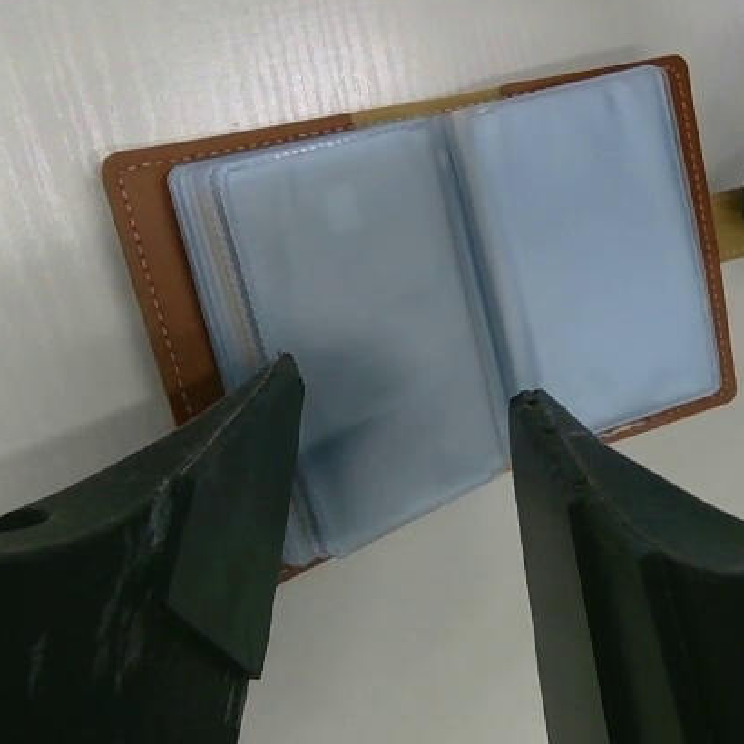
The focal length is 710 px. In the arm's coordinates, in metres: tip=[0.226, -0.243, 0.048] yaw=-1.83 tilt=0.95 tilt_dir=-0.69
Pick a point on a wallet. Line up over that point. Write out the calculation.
Wallet: at (463, 253)
Where the gripper would land: (361, 393)
Error right in the image ≈ 0.025 m
Error up in the image ≈ 0.033 m
Image right, in the arm's axes = (cos(yaw), sin(yaw)) = (cos(-1.83), sin(-1.83)) = (-0.256, -0.967)
Image up, in the arm's axes = (-sin(yaw), cos(yaw)) = (0.967, -0.256)
Move = error right · image right + error up · image up = 0.025 · (-0.256, -0.967) + 0.033 · (0.967, -0.256) = (0.026, -0.033) m
Goal = tip + move = (0.226, -0.243) + (0.026, -0.033) = (0.252, -0.276) m
Length of the move = √(0.026² + (-0.033)²) = 0.042 m
Lined up already (within 0.02 m)? 0.042 ≥ 0.02, so no
